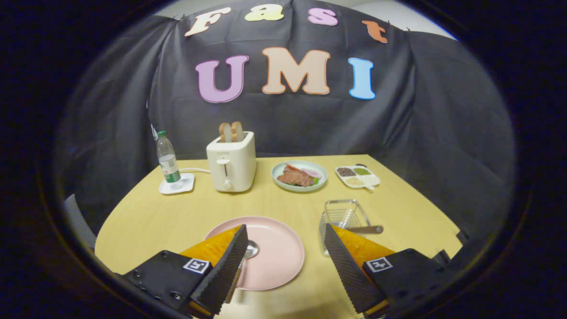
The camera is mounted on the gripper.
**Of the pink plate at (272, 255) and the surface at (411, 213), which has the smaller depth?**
the pink plate at (272, 255)

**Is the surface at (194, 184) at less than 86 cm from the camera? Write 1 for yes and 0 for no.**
1

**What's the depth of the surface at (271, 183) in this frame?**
around 53.3 cm

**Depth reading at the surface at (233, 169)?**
around 43.3 cm

